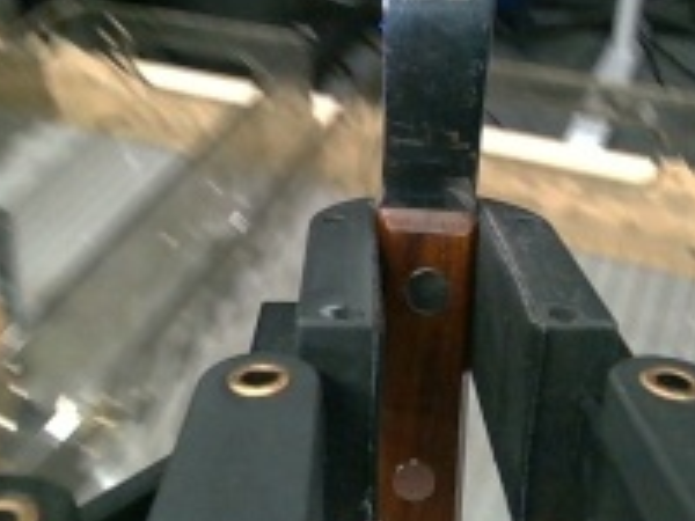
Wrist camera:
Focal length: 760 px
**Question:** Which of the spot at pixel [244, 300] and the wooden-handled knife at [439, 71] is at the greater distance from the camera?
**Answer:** The farther one is the spot at pixel [244, 300].

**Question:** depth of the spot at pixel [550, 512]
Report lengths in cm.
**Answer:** Somewhere near 7.6 cm.

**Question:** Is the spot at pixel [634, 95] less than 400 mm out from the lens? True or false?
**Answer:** true

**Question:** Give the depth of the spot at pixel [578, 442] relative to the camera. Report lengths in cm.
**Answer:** Somewhere near 7.4 cm.

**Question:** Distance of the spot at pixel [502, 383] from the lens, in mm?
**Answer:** It's about 83 mm away.

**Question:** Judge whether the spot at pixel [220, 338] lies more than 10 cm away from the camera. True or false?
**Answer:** true

